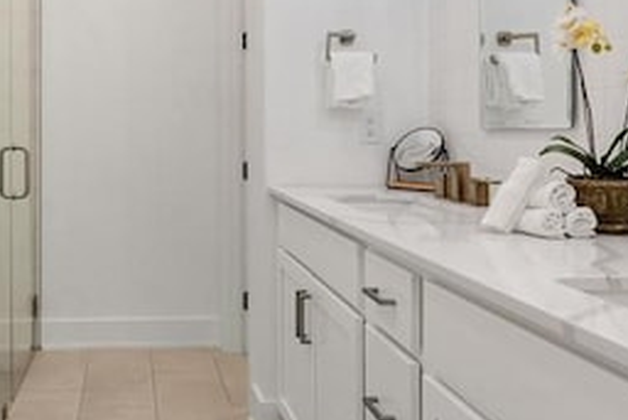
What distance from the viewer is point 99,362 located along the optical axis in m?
3.53

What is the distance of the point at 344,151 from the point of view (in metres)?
2.75

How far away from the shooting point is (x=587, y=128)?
75.8 inches

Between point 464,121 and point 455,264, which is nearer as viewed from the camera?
point 455,264

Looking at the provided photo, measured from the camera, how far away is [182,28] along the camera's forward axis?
3.67 metres

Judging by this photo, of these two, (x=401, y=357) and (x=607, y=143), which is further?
(x=607, y=143)

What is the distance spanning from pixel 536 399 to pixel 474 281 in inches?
7.0

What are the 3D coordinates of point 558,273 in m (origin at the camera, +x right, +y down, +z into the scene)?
(0.34, 0.09, 1.21)

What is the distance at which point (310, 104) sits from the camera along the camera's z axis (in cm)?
270

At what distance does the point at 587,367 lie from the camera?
0.91 m

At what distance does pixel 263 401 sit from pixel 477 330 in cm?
170

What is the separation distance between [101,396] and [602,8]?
231cm

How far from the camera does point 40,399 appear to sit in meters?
3.01

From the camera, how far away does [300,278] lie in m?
2.32

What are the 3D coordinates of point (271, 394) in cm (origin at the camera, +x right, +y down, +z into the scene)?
(-17, 65, 277)

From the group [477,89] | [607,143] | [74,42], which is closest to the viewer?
[607,143]

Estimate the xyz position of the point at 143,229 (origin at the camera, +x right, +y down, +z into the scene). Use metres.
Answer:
(-0.86, 0.10, 3.73)

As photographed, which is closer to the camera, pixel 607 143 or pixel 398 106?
pixel 607 143

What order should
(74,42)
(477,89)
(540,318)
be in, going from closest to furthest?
1. (540,318)
2. (477,89)
3. (74,42)

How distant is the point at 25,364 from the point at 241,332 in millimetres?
1024

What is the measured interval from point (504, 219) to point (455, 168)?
0.73 metres

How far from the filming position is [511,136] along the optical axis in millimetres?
2317

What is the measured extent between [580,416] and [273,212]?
1825 mm
